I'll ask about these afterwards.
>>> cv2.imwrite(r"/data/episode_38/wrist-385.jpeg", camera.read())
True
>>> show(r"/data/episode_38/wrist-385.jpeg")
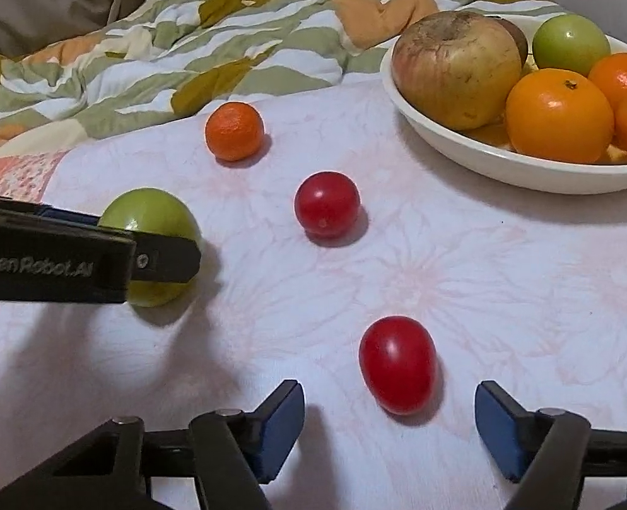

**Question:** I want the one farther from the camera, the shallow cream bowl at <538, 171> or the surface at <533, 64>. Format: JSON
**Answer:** {"answer": "surface at <533, 64>"}

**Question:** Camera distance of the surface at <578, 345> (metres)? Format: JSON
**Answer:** {"answer_m": 0.164}

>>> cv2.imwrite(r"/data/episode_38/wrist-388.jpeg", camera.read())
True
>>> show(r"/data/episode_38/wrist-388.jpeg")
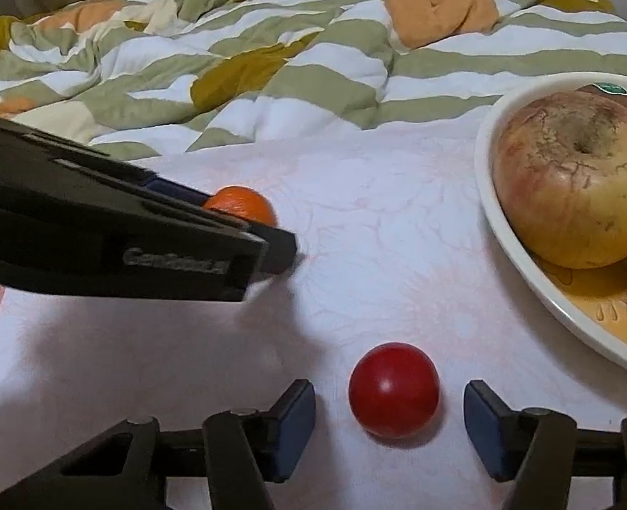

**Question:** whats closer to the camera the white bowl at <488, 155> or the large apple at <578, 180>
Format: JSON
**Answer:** {"answer": "large apple"}

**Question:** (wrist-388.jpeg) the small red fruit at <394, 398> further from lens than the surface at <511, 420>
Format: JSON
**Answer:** {"answer": true}

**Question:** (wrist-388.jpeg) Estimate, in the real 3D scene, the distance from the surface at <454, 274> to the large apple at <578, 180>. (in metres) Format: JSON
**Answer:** {"answer_m": 0.069}

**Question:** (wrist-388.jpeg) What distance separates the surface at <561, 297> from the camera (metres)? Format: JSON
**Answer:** {"answer_m": 0.142}

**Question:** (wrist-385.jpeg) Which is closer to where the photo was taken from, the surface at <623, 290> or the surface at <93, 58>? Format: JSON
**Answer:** {"answer": "surface at <623, 290>"}

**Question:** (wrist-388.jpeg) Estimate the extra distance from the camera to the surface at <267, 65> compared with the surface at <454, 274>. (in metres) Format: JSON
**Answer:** {"answer_m": 0.428}

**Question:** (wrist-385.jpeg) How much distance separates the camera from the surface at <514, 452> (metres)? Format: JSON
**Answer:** {"answer_m": 0.097}

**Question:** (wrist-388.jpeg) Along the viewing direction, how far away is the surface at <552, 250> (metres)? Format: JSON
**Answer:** {"answer_m": 0.157}

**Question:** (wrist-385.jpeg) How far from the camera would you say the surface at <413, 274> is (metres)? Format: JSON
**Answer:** {"answer_m": 0.203}

